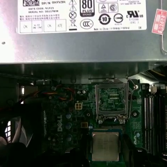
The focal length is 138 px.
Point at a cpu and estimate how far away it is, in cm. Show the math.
Location: (105, 146)
Edges: (92, 146), (119, 146)
Size in the image = 119 - 92 = 27 px
True size: about 3.0 cm
Distance = focal length * true size / size in the image = 138 * 3.0 / 27 = 15.3 cm
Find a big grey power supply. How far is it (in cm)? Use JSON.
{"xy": [80, 38], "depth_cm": 8.2}
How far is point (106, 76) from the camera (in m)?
0.19
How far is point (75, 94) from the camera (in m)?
0.22
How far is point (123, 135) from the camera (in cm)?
14.7
